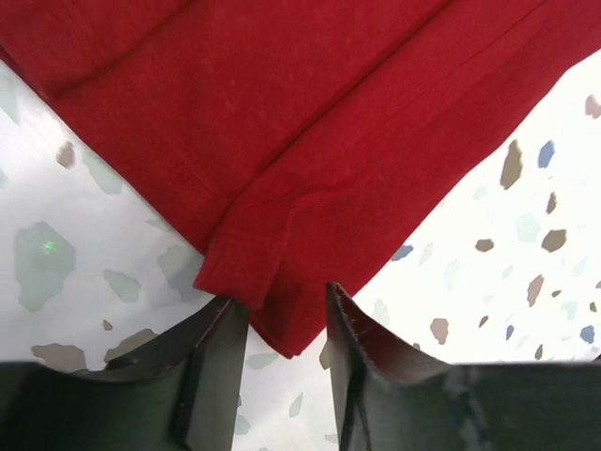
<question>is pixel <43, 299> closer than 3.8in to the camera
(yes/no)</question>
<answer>no</answer>
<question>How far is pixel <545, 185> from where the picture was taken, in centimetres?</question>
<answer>~21.3cm</answer>
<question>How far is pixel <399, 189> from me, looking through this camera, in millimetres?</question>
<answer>~172mm</answer>
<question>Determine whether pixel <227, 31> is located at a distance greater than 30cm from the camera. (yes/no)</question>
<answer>no</answer>
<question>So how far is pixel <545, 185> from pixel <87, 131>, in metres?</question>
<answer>~0.232m</answer>
